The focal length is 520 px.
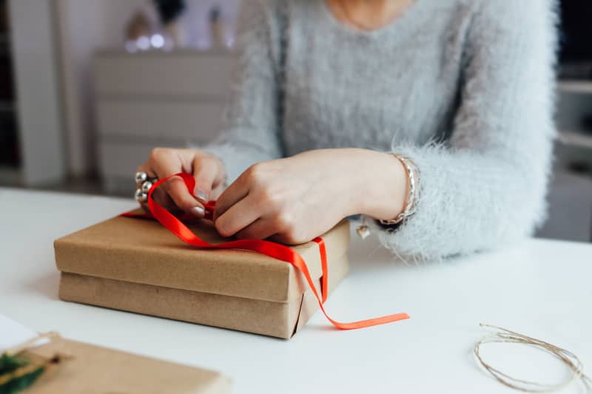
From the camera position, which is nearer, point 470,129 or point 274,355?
point 274,355

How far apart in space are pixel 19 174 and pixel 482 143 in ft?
11.4

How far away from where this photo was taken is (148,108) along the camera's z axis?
3.29 m

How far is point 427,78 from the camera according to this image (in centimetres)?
83

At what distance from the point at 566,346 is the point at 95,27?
3.90 metres

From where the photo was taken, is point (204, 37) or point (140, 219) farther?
point (204, 37)

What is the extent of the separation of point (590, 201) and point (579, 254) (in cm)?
126

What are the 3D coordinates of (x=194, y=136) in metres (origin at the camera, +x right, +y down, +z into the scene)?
(-0.63, -0.37, 3.22)

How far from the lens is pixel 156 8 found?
341 cm

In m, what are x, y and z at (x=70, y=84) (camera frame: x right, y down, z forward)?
(-1.55, -0.77, 3.60)

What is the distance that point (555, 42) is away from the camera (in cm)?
86

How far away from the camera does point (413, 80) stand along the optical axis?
830 mm

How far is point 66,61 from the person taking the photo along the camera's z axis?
3.56 meters

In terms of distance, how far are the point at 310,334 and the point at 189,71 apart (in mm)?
2927

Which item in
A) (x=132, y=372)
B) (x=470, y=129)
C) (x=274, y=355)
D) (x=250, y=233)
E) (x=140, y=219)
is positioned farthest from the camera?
(x=470, y=129)

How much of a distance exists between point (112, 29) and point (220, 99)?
124cm

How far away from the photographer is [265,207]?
44 centimetres

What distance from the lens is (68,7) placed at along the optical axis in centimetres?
346

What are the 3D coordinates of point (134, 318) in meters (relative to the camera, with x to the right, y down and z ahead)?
(-0.14, 0.10, 0.44)

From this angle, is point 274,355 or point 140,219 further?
point 140,219

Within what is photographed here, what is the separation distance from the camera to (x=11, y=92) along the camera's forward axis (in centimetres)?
343

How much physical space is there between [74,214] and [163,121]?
8.51 ft

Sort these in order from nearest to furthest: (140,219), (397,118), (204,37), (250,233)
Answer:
(250,233), (140,219), (397,118), (204,37)
